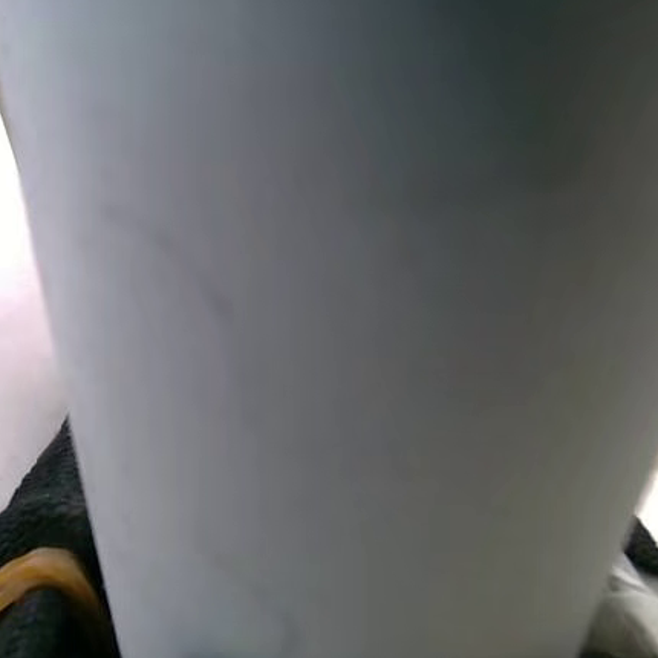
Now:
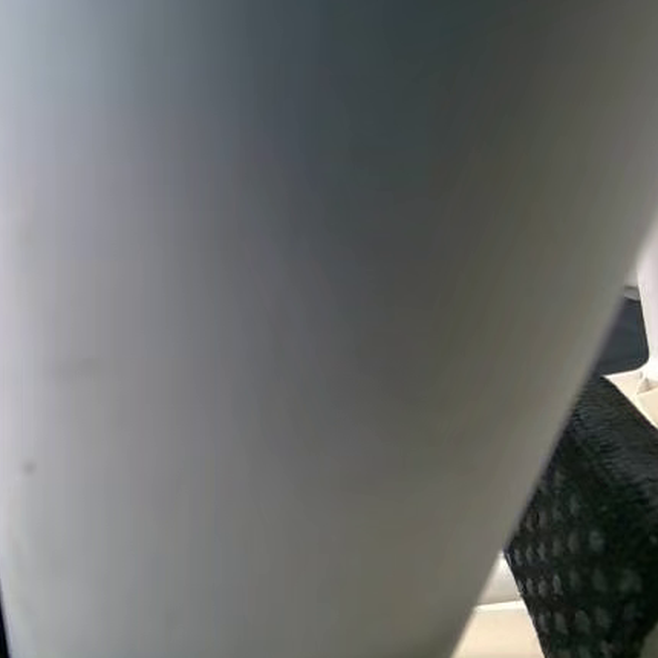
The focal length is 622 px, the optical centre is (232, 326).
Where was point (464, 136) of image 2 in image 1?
out of view
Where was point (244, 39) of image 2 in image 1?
out of view
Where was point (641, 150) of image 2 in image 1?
out of view
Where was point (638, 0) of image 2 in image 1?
out of view
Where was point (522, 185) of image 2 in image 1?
out of view
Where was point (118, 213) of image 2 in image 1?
out of view
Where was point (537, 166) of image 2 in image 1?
out of view
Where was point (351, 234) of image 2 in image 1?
out of view
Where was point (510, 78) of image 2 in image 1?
out of view
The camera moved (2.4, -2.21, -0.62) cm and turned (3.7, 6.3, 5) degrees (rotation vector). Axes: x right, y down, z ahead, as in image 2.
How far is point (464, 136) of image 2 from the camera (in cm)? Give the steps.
Same point in image 1: out of view, so can't triangulate
Depth: about 4.1 cm
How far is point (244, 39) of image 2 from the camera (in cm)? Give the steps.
Same point in image 1: out of view, so can't triangulate
Depth: about 3.9 cm
